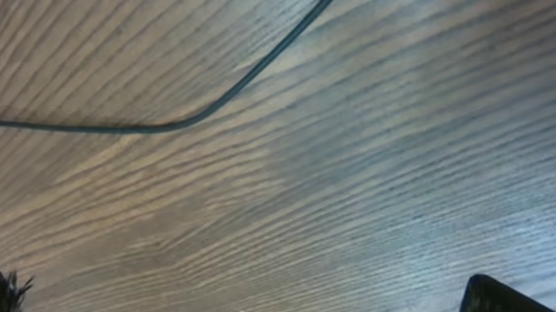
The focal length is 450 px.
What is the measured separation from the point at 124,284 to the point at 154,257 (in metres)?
0.05

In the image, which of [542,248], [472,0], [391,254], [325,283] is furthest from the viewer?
[325,283]

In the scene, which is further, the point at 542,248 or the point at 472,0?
the point at 542,248

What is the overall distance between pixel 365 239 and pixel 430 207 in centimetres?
4.1

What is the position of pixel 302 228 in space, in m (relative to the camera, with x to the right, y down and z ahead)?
(0.014, 0.042, 0.266)

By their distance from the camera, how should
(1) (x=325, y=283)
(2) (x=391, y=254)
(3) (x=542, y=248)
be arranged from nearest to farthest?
(3) (x=542, y=248), (2) (x=391, y=254), (1) (x=325, y=283)

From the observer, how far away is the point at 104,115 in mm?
278

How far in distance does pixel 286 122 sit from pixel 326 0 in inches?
2.61

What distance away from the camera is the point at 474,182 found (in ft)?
0.73

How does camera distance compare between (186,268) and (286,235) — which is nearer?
(286,235)

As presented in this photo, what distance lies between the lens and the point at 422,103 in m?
0.22

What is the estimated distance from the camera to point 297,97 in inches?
9.18

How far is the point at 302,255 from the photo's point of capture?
27.5 cm

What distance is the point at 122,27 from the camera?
0.810ft

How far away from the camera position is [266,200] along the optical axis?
0.27 meters

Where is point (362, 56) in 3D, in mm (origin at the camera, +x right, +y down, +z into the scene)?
(40, -48, 215)

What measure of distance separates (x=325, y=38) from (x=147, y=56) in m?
0.10

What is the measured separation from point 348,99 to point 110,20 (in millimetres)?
142

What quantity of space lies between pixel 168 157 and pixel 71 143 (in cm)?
7.7

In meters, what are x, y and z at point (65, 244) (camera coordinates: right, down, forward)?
(-0.166, 0.069, 0.343)

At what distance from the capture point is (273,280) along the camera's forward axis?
290 millimetres

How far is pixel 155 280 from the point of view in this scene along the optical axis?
326 mm

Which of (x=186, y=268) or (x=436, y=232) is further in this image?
(x=186, y=268)
